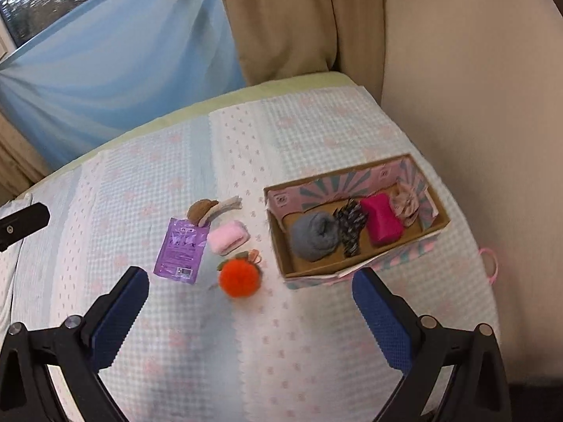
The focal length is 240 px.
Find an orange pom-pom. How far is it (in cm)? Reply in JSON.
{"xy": [239, 279], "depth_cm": 41.7}
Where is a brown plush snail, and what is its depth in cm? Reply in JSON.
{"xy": [205, 209], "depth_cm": 53.6}
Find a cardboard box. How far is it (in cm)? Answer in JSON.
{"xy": [275, 231], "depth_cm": 41.6}
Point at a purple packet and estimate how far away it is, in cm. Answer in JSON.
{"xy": [181, 250], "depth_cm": 52.5}
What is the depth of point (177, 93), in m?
1.005
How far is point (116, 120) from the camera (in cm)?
103.3
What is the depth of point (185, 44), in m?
0.842
